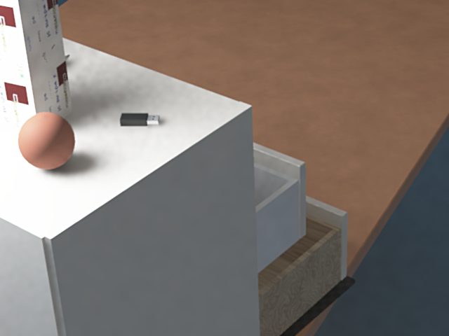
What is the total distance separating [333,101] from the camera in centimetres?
202.4

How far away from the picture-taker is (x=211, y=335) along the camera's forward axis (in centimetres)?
128.0

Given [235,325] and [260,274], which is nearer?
[235,325]

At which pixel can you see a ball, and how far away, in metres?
(46,141), 1.067 metres

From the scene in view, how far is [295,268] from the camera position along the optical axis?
144.4cm

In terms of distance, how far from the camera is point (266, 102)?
203.1 cm

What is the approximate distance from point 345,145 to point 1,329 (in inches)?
35.22

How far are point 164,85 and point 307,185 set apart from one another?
0.605 m

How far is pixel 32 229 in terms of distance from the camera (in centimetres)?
101.8

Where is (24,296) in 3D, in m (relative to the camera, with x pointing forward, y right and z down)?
(1.078, -0.196, 0.126)

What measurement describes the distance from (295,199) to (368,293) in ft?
4.009

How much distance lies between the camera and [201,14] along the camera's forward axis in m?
2.363

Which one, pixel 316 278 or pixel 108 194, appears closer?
pixel 108 194

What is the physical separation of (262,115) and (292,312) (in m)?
0.592

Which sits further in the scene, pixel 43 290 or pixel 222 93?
pixel 222 93

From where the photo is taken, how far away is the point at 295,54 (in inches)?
86.04

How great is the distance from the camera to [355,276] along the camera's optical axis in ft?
8.558

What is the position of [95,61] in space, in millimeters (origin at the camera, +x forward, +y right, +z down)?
(1297, -152, -126)
